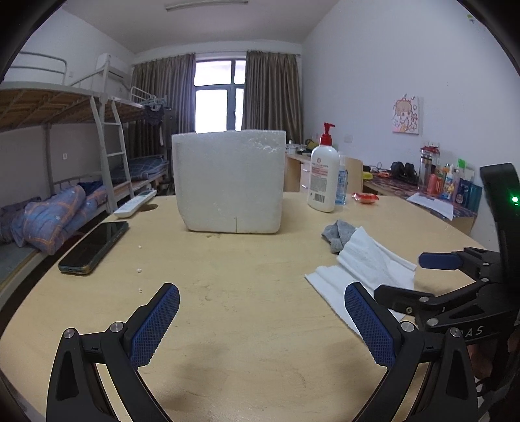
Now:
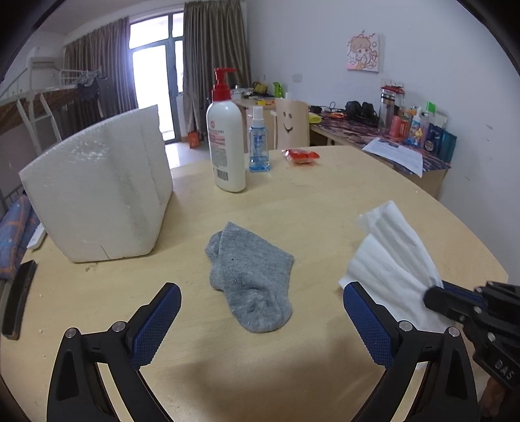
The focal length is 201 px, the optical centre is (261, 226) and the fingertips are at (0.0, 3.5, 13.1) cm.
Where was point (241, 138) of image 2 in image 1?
[337, 174]
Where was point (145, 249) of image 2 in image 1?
[274, 228]
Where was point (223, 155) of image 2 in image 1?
[323, 183]
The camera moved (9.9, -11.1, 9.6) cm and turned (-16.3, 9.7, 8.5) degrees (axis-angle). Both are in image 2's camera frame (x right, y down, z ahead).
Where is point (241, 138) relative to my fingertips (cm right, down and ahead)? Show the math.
In image 1: (337, 174)
Lens distortion: too large to triangulate
Depth by eye ≈ 26.9 cm
Right of the camera ≈ -2.9 cm
Down from the camera ≈ -12.8 cm
Offset = (right, down, depth) − fingertips = (-2.9, -12.8, 26.9) − (0.0, 3.5, 13.1) = (-2.9, -16.3, 13.8) cm
Between the fingers? no
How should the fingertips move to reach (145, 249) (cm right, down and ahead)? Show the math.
In image 1: (274, 228)
Lens distortion: too large to triangulate
Depth by eye ≈ 20.9 cm
Right of the camera ≈ -13.8 cm
Down from the camera ≈ 2.7 cm
Offset = (right, down, depth) − fingertips = (-13.8, 2.7, 20.9) − (0.0, 3.5, 13.1) = (-13.8, -0.8, 7.8) cm
Between the fingers? no
